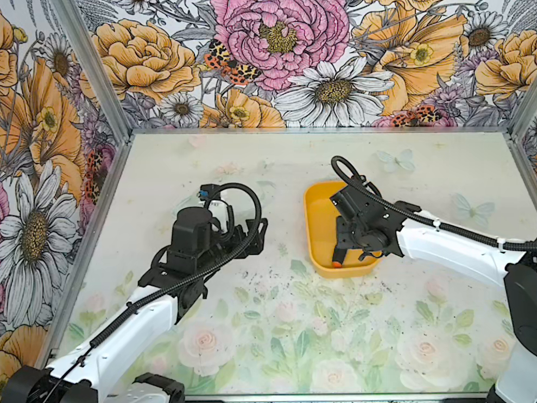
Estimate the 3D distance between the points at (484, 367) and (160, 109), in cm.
104.9
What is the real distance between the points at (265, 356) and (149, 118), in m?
0.777
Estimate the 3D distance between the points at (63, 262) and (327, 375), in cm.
65.8
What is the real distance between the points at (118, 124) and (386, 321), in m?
0.924
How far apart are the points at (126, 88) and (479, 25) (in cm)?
95.3
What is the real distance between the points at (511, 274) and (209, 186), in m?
0.512
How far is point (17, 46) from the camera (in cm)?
81.5
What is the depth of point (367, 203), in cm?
71.3
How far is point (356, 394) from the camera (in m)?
0.791
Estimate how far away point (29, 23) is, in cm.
85.9
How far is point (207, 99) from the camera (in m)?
1.190
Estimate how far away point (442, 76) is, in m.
1.140
